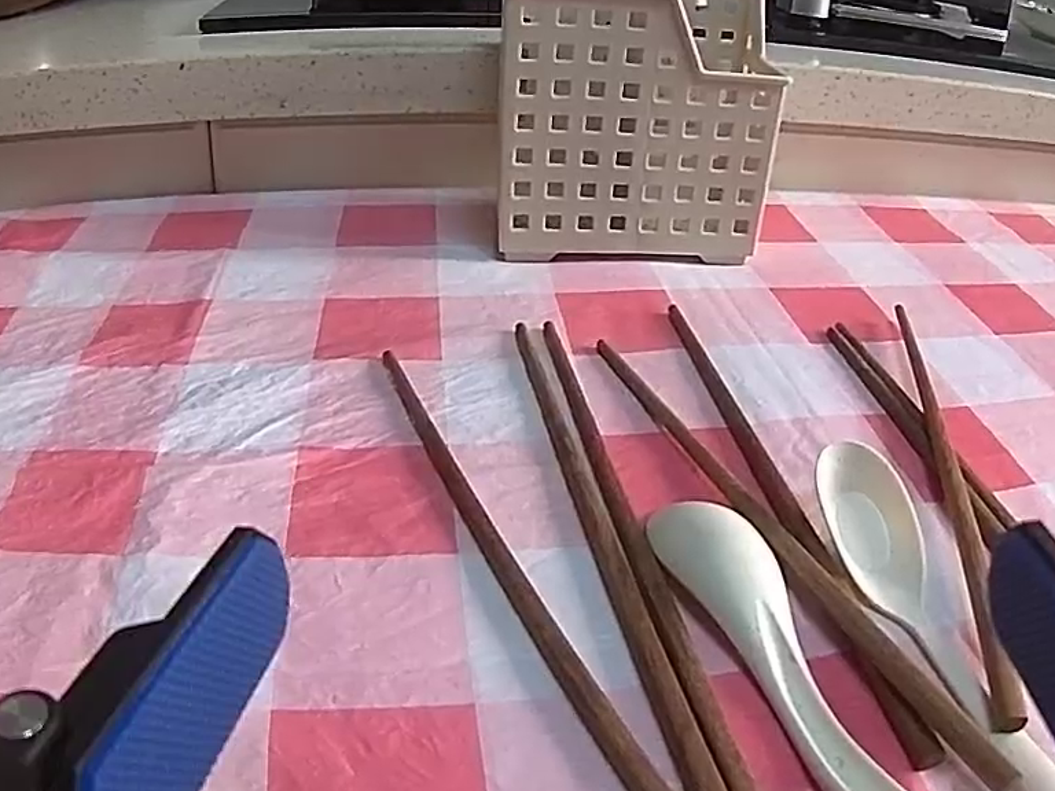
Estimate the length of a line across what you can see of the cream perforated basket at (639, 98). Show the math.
True size ≈ 14.4 cm
Edges: (500, 111), (781, 118)
Size in the image = sqrt((781 - 500)^2 + (118 - 111)^2) = 281 px
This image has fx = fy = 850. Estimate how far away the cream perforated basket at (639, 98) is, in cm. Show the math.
Distance from the camera = focal length * true size / size in the image = 850 * 14.4 / 281 = 43.6 cm
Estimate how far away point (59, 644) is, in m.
0.192
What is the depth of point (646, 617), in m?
0.236
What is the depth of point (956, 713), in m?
0.204
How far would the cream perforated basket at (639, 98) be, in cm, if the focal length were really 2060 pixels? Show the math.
Distance from the camera = focal length * true size / size in the image = 2060 * 14.4 / 281 = 105.6 cm
